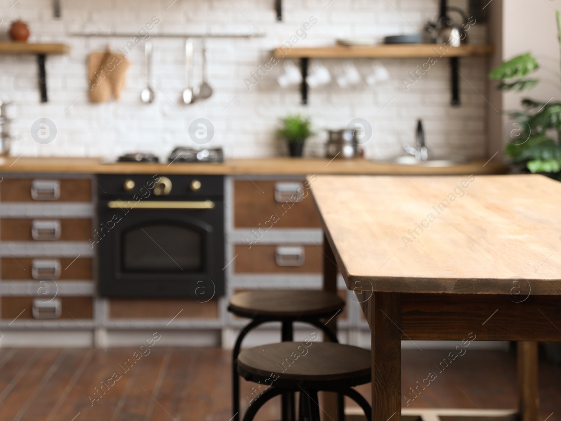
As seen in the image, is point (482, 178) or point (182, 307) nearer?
point (482, 178)

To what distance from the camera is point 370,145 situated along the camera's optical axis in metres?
4.29

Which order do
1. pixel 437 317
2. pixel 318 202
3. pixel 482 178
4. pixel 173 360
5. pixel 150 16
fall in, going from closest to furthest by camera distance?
pixel 437 317, pixel 318 202, pixel 482 178, pixel 173 360, pixel 150 16

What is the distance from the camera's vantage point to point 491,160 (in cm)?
406

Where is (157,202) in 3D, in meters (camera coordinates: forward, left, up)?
(3.60, 0.67, 0.04)

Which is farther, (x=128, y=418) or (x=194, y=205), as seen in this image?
(x=194, y=205)

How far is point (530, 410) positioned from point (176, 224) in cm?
200

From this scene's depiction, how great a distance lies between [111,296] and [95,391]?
706mm

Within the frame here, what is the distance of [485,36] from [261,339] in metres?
2.35

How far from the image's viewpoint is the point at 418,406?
2875mm

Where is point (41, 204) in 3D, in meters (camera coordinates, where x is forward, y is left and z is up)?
(3.63, 1.31, 0.03)

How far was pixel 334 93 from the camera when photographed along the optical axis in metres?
4.27

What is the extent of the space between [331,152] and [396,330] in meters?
2.93

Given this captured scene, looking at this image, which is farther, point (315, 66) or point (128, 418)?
point (315, 66)

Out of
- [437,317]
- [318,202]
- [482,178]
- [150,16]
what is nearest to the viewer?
[437,317]

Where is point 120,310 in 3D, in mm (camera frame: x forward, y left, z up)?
(3684, 889, -553)

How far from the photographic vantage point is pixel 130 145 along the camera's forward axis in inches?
169

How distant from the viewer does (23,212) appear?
11.9 ft

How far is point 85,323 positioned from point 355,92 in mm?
2165

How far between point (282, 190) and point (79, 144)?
1.50m

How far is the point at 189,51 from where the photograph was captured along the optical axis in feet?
13.8

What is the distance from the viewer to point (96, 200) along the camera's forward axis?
3625 millimetres

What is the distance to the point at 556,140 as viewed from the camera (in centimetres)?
378
